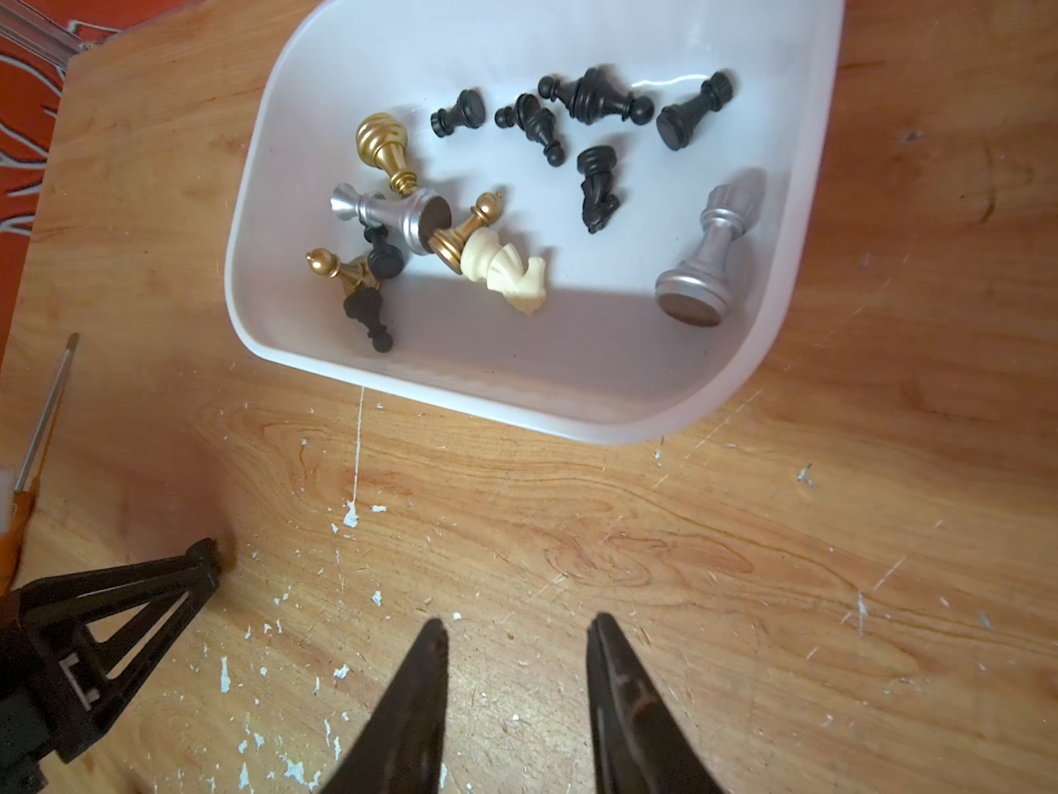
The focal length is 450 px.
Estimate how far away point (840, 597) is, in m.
0.153
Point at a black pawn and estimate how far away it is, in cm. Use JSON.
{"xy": [677, 120], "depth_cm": 18.2}
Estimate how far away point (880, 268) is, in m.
0.160
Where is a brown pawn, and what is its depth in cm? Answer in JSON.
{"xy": [448, 241], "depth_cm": 21.6}
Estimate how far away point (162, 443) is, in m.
0.347
